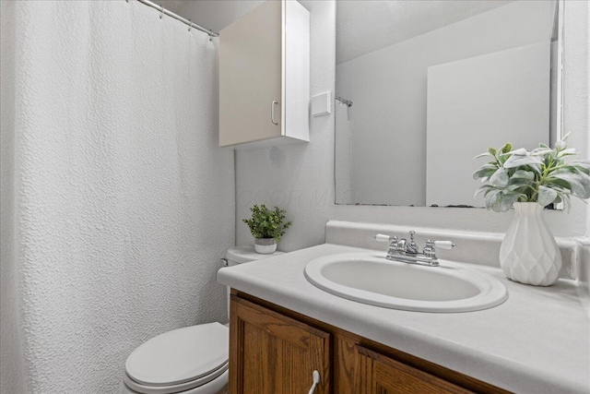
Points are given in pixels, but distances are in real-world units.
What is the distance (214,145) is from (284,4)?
753 mm

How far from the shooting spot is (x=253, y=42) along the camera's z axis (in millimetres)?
1189

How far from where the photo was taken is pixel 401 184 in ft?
3.34

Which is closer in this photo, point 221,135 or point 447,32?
point 447,32

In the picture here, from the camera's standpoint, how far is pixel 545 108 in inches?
30.9

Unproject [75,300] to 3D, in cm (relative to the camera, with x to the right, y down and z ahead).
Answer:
(-84, 39, 104)

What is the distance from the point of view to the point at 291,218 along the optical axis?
1331 millimetres

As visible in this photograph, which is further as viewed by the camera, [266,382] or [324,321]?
[266,382]

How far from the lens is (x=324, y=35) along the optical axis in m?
1.21

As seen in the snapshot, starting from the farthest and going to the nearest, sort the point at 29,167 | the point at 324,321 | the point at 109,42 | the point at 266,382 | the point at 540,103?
the point at 109,42
the point at 29,167
the point at 540,103
the point at 266,382
the point at 324,321

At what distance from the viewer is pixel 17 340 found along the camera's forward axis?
100cm

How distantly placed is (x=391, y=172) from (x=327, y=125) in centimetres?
35

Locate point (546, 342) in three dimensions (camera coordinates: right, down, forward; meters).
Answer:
(0.38, 0.22, 0.41)

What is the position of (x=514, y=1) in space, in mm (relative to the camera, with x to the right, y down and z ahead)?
(667, -593, 830)

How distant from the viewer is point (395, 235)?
38.0 inches

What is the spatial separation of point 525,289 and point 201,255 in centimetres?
132

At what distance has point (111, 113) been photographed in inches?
44.9

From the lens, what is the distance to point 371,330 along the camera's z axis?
0.49 m

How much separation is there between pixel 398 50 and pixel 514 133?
1.66 feet

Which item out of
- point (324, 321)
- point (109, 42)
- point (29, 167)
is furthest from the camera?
point (109, 42)

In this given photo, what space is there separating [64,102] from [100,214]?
1.44ft

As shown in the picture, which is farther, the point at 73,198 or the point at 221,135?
the point at 221,135

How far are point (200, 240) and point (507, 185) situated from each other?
1.31m
